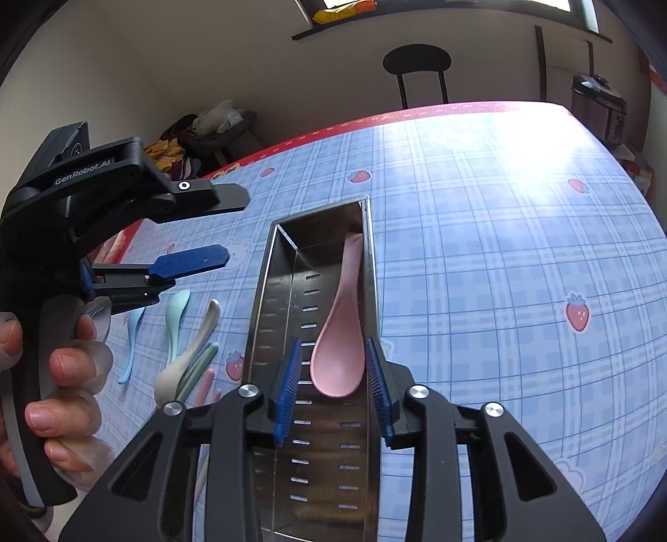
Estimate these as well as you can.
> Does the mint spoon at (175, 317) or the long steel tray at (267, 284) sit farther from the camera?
mint spoon
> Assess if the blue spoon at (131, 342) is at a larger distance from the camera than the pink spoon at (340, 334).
Yes
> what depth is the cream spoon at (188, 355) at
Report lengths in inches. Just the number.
9.4
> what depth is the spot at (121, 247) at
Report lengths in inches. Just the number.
22.9
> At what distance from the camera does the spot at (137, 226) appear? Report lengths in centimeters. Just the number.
60.7
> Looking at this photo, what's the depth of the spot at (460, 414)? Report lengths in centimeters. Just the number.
6.7
